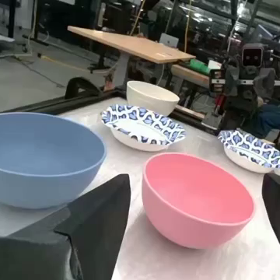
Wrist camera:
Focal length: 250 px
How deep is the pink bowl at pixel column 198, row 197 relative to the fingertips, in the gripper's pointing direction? 24.0 cm
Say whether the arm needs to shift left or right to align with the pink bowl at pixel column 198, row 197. right
